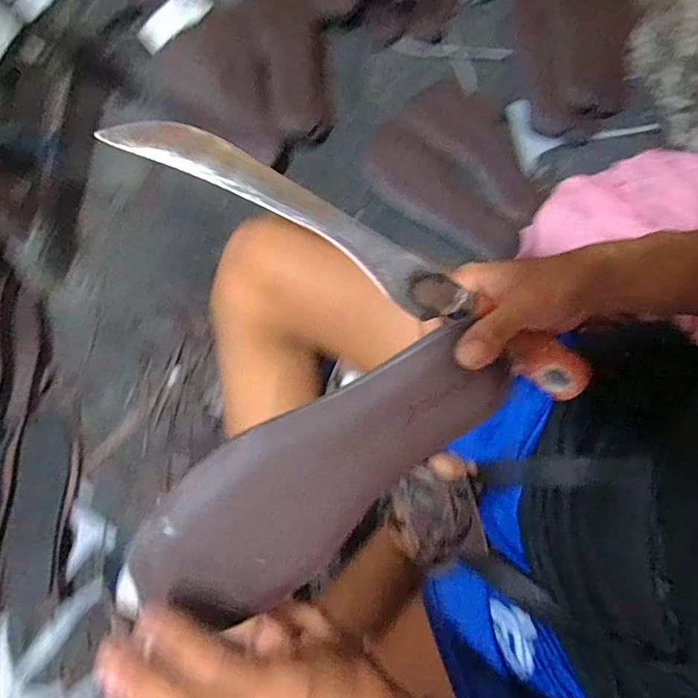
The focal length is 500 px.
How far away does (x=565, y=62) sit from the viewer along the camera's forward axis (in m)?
0.749

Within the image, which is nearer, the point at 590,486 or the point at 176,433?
the point at 590,486

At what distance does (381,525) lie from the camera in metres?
0.500

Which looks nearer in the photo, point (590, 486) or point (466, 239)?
point (590, 486)

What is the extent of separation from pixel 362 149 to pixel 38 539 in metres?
0.657

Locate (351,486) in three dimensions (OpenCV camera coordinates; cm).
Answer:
(0.2, 8.4, 30.2)

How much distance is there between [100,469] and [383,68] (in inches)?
27.20

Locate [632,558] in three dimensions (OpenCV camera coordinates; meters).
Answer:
(0.202, 0.149, 0.352)

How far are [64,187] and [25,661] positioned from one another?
0.597m

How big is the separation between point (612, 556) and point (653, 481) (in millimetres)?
63

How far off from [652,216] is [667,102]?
0.222 m

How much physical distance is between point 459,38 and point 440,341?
646 millimetres

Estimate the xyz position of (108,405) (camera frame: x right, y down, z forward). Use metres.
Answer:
(-0.322, 0.075, 0.662)

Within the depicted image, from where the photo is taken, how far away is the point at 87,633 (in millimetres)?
601

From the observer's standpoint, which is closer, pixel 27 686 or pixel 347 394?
pixel 347 394

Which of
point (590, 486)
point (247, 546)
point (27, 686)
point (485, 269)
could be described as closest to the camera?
point (247, 546)

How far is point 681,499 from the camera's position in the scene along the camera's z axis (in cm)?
34.5

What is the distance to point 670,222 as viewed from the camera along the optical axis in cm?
58.5

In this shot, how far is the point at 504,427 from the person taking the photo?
45.5 centimetres

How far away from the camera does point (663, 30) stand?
26.18 inches

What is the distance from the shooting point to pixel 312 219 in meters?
0.287

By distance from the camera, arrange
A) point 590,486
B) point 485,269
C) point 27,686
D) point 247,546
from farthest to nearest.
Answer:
1. point 27,686
2. point 590,486
3. point 485,269
4. point 247,546

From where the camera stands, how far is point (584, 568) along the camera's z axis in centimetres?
37.5
